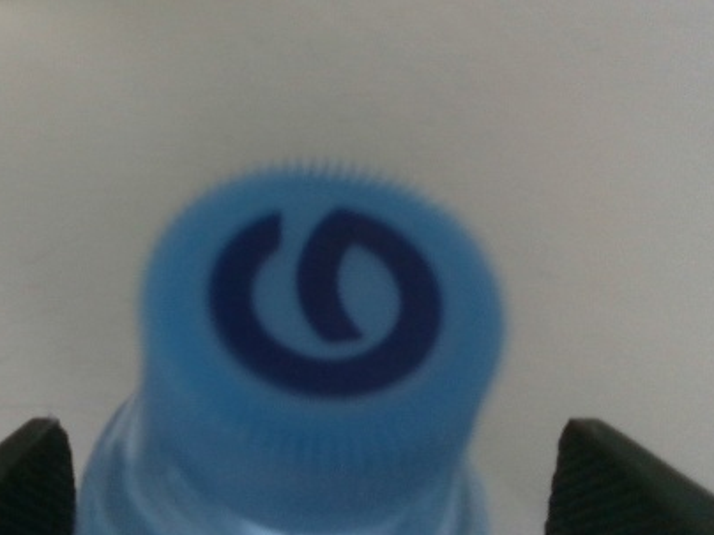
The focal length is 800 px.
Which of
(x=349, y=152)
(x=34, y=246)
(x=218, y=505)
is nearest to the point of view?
(x=218, y=505)

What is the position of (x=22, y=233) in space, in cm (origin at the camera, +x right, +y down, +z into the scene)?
(-11.2, -1.1, 25.9)

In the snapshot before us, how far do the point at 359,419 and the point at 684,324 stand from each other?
11.1 centimetres

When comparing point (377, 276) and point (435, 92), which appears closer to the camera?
point (377, 276)

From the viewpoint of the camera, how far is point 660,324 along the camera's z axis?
0.273 meters

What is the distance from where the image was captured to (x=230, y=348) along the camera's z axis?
0.262 meters

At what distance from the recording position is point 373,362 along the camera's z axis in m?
0.265

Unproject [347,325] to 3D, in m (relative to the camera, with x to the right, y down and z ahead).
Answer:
(-0.003, 0.020, 0.273)

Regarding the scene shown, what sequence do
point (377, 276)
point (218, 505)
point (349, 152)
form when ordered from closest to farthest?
point (218, 505)
point (377, 276)
point (349, 152)

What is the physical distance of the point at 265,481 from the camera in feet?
0.779

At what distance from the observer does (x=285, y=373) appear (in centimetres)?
25.9

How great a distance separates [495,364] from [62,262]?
147 millimetres

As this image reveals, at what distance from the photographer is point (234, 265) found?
28.1cm

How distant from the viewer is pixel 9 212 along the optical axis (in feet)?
0.859

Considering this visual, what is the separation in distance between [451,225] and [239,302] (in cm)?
8.2

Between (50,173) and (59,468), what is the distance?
190 millimetres

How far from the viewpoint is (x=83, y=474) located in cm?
23.1

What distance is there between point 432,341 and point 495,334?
2.1 cm

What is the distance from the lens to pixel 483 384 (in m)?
0.262

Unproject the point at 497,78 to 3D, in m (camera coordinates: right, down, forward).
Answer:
(0.056, -0.075, 0.326)

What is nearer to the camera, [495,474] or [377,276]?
[495,474]

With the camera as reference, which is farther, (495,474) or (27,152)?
(27,152)

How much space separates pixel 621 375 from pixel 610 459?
0.547 feet
